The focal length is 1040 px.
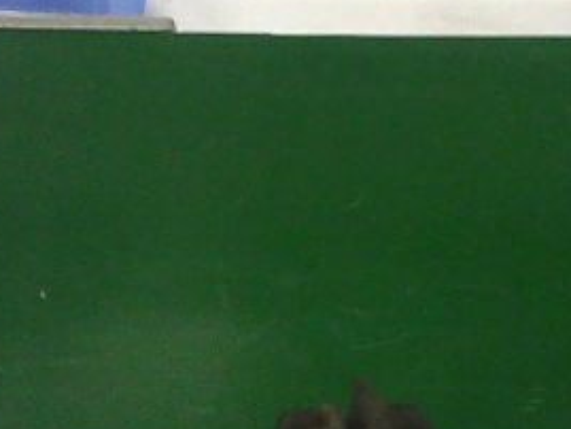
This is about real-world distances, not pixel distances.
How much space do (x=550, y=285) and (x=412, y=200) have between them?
0.161ft

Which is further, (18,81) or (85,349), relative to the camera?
(18,81)

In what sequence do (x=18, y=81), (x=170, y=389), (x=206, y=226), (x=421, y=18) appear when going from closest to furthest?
(x=170, y=389), (x=206, y=226), (x=18, y=81), (x=421, y=18)

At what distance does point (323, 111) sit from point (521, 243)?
7.6cm

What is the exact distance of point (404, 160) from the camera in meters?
0.327

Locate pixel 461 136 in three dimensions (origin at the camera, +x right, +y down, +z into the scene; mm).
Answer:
(56, -25, 331)

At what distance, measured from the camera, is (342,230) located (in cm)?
31.4

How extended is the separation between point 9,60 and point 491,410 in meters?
0.188

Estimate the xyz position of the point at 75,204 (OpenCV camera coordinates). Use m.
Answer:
(-0.063, -0.003, 0.319)

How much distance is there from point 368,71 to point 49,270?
0.395ft

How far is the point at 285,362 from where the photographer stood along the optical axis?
0.294 metres

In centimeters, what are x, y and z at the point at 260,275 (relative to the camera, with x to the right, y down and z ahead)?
(-0.7, 1.8, 30.7)

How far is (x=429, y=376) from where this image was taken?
0.292 metres

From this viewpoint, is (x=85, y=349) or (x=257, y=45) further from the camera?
(x=257, y=45)

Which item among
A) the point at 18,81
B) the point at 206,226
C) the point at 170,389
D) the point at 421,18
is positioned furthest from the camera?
the point at 421,18

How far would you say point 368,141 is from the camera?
0.330 m

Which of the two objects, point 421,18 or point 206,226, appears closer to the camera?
point 206,226

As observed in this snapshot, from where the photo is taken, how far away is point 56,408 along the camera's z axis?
28.8cm

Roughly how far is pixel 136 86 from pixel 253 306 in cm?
8.6

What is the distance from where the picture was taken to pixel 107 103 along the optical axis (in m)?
0.336

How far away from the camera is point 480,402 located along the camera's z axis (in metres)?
0.288

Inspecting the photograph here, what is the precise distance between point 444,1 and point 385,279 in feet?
0.577

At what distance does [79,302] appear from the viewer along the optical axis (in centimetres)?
30.3
